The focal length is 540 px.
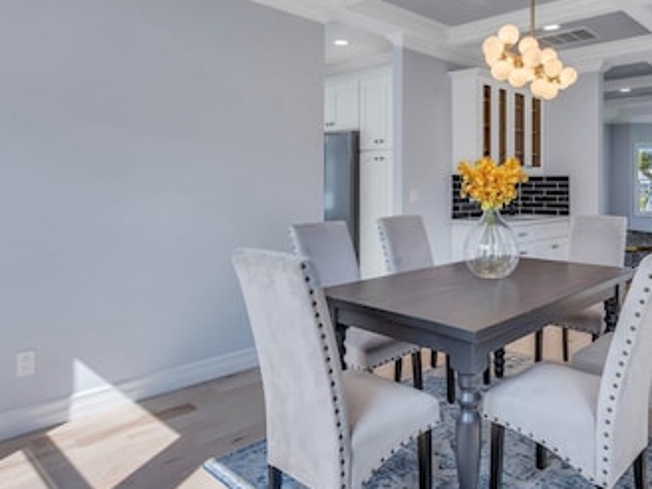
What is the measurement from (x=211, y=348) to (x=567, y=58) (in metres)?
4.18

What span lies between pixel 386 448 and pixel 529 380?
1.96ft

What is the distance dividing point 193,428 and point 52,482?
625 mm

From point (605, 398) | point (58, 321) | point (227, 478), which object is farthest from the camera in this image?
point (58, 321)

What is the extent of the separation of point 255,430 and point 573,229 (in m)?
2.31

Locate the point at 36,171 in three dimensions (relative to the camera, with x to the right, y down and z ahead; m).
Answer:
(-1.39, -0.37, 2.83)

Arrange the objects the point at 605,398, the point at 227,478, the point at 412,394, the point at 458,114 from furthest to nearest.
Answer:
the point at 458,114, the point at 227,478, the point at 412,394, the point at 605,398

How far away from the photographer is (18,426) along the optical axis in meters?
2.90

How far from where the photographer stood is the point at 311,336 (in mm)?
1653

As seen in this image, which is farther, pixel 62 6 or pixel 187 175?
pixel 187 175

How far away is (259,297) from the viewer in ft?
5.80

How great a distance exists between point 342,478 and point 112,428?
165cm

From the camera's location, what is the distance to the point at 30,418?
2.92 m

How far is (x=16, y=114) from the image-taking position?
2737 millimetres

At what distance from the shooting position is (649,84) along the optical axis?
6249 mm

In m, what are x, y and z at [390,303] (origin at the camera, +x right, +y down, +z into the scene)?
(0.27, 0.22, 2.15)

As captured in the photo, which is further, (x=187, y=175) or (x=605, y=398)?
(x=187, y=175)

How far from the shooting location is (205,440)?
2765 millimetres

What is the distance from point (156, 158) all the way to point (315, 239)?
1034 mm

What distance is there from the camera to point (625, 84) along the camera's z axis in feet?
20.6

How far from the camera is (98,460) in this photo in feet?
8.61

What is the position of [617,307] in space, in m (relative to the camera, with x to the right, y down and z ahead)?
(1.64, 0.35, 2.88)

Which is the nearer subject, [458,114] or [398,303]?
[398,303]
